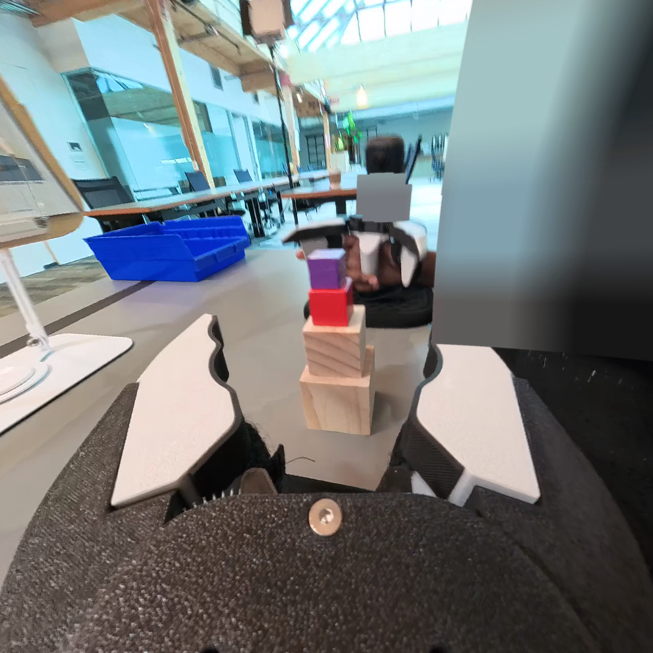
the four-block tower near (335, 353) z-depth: 18.8 cm
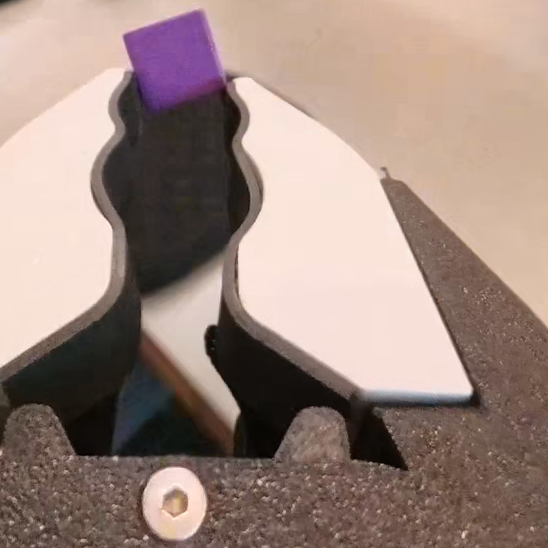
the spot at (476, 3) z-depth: 48.3 cm
